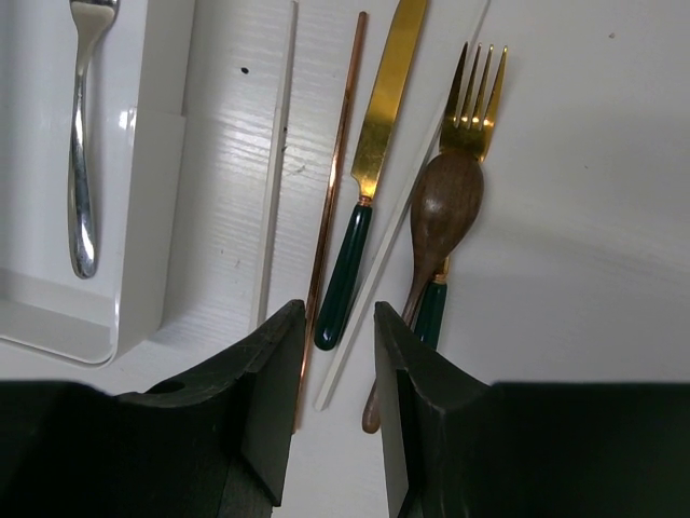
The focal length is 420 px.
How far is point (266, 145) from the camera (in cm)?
21.9
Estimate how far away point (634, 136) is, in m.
0.194
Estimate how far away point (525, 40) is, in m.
0.192
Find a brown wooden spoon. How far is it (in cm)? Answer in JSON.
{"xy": [449, 191], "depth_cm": 19.7}
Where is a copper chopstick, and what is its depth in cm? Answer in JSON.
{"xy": [341, 137], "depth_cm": 21.1}
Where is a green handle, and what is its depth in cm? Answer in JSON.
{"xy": [334, 313], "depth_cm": 22.5}
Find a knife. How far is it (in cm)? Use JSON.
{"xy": [396, 59], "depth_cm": 19.9}
